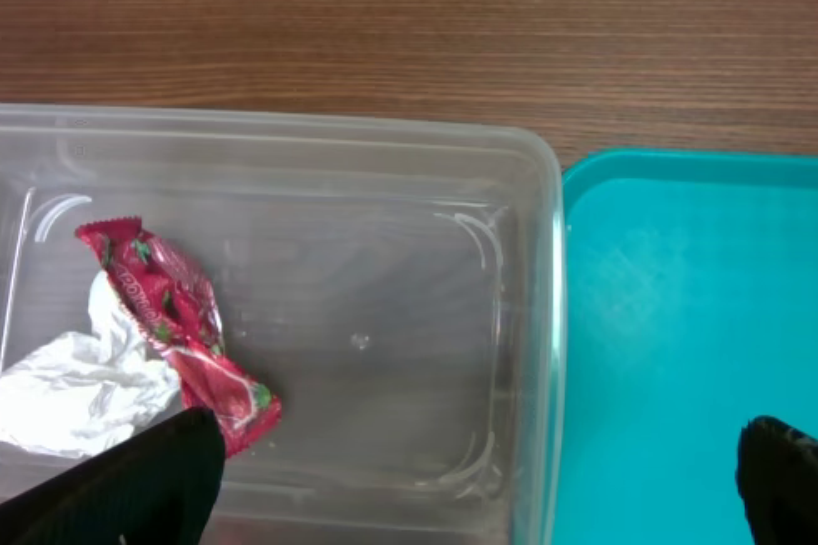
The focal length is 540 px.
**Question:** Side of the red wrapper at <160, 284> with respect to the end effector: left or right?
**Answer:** From what I can see, left.

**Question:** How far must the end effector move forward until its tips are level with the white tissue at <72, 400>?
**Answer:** That'd be 12.2 centimeters.

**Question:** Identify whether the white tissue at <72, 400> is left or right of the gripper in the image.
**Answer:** The answer is left.

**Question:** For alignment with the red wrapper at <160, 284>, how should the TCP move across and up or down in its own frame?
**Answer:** Move the gripper 16.2 centimeters to the left and 6.3 centimeters down.

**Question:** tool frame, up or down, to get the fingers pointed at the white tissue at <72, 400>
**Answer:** It's down in the gripper's frame.

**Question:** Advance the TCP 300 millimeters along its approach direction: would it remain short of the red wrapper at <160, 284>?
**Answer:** Nope

